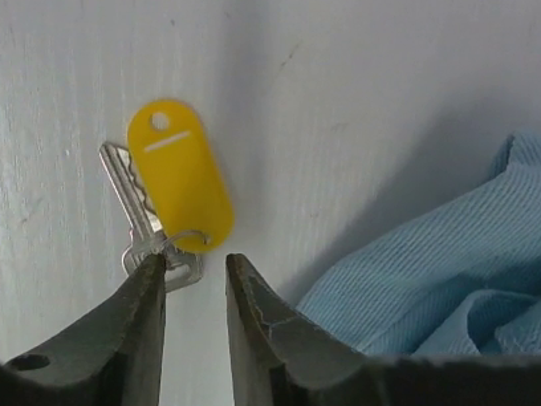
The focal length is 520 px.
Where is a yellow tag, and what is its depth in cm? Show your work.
Position in the image: (166, 137)
Opposite edges: (152, 102), (208, 250)
Size in the image = √((208 − 152)² + (250 − 102)²) = 158 px
Actual size ≈ 4.9 cm
Distance from the camera = focal length × actual size / size in the image = 520 × 4.9 / 158 = 16.1 cm
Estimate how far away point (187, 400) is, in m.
0.188
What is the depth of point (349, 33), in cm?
14.8
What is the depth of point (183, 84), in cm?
15.0
